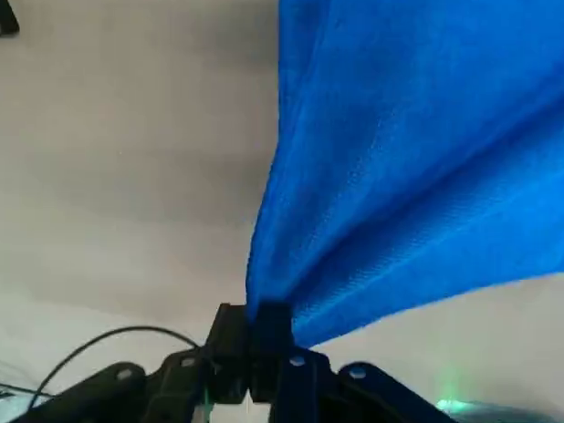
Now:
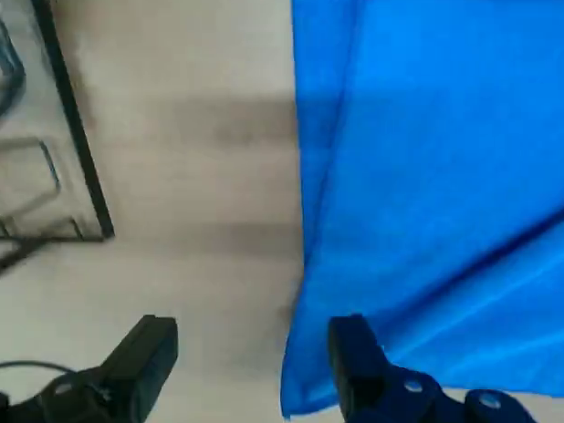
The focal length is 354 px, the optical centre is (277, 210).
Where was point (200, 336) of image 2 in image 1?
[150, 177]
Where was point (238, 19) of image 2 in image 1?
out of view
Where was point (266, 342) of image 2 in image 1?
[229, 185]
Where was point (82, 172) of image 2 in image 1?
out of view
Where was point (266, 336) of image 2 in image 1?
[228, 177]
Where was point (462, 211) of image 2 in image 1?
out of view
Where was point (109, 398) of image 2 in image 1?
on the gripper
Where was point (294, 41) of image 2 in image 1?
out of view
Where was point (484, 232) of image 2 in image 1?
[531, 15]
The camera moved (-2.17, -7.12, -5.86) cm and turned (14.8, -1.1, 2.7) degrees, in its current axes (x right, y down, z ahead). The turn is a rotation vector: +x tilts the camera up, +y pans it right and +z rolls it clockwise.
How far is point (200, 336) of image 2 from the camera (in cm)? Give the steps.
Same point in image 1: (150, 177)
Lens distortion: small
With the camera's turn undone = (150, 177) rotated by (-14.8, 1.1, -2.7) degrees = (157, 275)
Shift in y = 275 - 336 = -61 px
Pixels from centre = 275 - 210 = 65 px
Depth = (focal length × move down - pixels from centre × move ahead) / shift = (354 × (-7.12) - 65 × (-5.86)) / (-61) = (-2520.48 - (-380.9)) / (-61) = -2139.58 / (-61) = 35.1 cm
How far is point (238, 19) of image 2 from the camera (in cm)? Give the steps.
Same point in image 1: out of view, so can't triangulate
Depth by eye ≈ 22.6 cm
